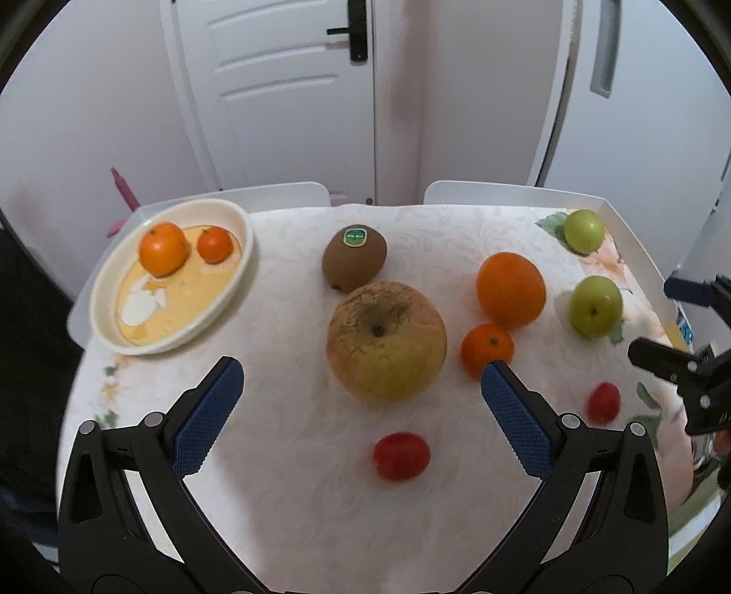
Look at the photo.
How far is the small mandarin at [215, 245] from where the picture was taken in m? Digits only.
0.234
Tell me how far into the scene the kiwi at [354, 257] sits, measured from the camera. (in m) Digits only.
0.212
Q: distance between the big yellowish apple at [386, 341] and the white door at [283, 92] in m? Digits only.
1.086
